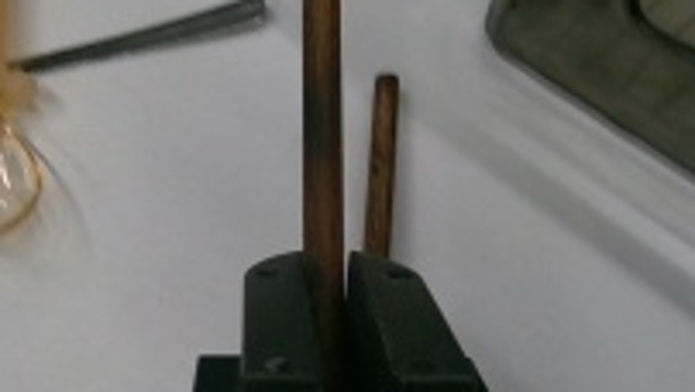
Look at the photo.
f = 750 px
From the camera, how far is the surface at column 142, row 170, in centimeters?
About 19.2 centimeters
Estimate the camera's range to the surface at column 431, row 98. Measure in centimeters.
About 20.5 centimeters
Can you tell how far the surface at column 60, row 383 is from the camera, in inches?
About 6.3 inches
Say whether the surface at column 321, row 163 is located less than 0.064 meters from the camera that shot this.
No
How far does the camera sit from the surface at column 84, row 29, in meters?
About 0.218 meters
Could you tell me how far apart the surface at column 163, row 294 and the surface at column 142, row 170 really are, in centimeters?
About 3.7 centimeters
